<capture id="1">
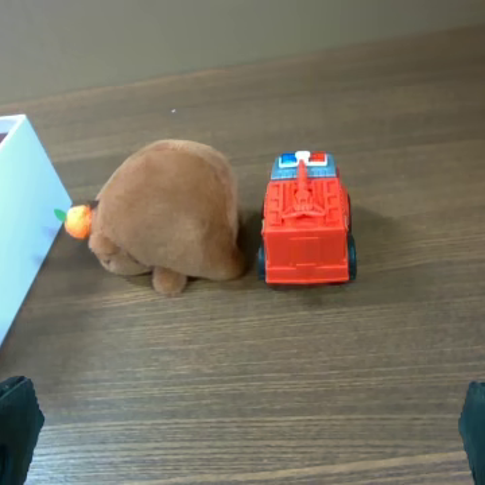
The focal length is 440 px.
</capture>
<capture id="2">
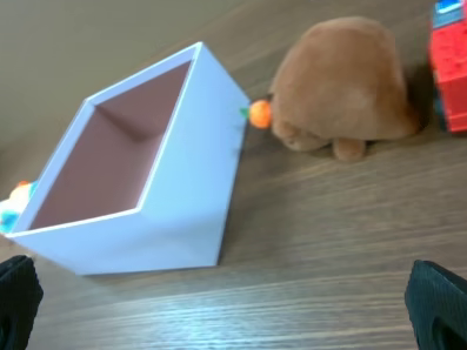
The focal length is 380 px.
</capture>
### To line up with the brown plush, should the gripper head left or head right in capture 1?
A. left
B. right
A.

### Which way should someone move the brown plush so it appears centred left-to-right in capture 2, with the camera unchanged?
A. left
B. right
A.

